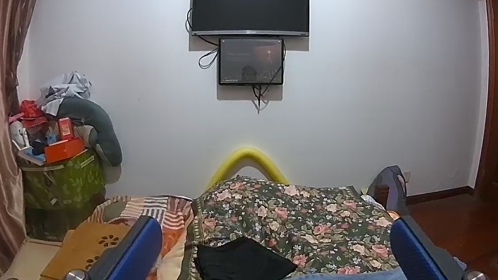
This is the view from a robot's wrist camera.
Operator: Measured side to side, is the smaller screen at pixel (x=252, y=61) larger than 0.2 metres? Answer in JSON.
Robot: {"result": true}
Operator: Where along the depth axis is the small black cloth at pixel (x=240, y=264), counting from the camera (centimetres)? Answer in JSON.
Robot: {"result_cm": 72.1}
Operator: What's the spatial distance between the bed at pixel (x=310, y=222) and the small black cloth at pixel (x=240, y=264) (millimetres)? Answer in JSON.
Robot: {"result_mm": 316}
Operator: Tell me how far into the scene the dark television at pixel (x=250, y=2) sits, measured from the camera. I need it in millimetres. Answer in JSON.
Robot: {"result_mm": 1560}
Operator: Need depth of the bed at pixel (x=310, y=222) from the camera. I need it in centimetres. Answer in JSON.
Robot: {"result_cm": 93.7}
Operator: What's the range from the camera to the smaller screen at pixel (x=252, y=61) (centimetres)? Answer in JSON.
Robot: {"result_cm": 164.6}
